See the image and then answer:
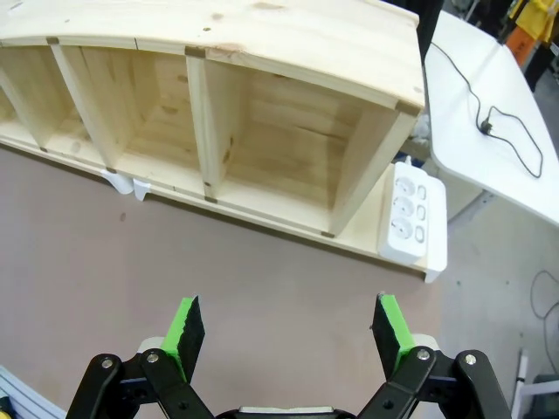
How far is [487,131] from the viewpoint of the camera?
30.83 inches

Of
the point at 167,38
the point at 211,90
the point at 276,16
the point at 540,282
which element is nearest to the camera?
the point at 167,38

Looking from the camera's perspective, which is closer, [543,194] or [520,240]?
[543,194]

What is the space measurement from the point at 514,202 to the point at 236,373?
0.800m

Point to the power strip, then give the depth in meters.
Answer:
[411, 209], 0.494 meters

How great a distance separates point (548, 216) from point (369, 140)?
0.760 metres

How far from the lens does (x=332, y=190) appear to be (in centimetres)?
51.2

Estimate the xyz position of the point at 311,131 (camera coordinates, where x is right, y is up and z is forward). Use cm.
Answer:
(5.6, 15.3, 55.6)

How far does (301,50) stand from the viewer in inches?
9.87

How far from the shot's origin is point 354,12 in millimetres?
301

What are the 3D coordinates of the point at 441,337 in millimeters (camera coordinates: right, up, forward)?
(809, -606, 1371)

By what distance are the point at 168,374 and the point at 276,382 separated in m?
0.403

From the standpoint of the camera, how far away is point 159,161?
49.6 centimetres

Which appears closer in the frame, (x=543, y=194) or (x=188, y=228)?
(x=188, y=228)

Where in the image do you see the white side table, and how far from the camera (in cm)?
[493,70], 103.1 cm

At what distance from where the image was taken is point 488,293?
4.961ft

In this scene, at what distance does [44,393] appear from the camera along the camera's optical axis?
35.4 centimetres

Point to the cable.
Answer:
(483, 127)

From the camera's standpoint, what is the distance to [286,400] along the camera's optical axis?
0.420 m

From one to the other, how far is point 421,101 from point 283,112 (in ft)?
1.041
